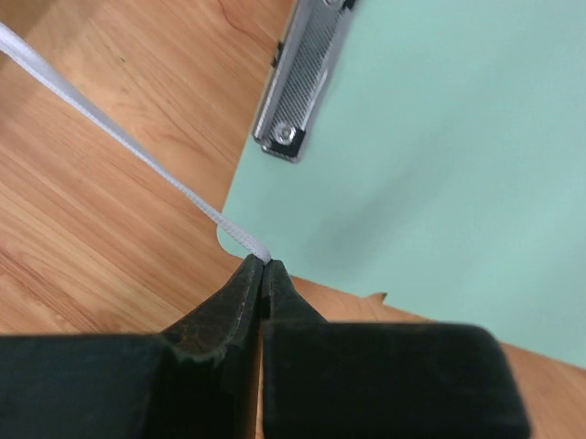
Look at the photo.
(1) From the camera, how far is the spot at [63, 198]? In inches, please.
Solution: 8.3
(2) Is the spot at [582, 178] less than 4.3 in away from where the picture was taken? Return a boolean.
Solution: false
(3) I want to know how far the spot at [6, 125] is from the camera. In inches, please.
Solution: 7.9
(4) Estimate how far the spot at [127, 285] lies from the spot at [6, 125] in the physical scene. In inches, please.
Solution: 4.2
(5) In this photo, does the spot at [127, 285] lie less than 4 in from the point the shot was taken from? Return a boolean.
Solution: false
